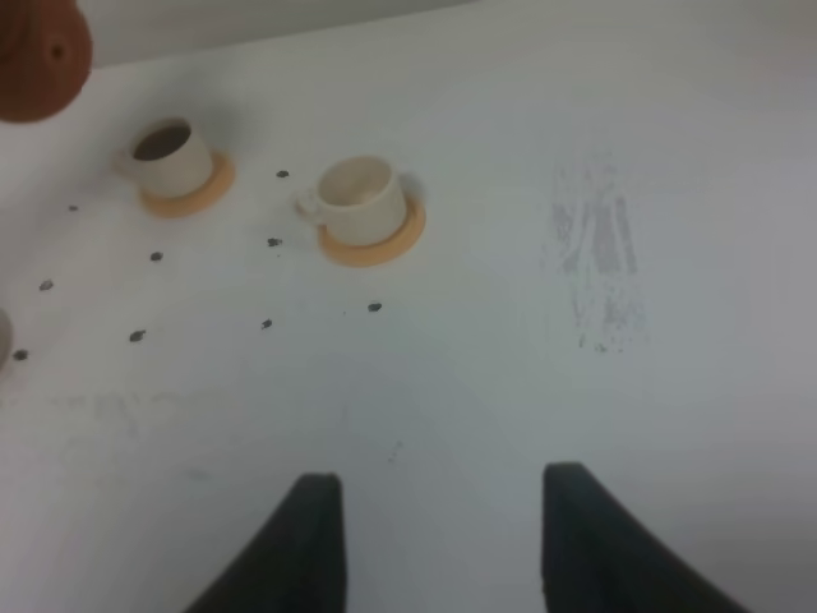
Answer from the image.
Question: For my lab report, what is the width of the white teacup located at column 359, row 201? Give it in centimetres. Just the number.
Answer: 5.8

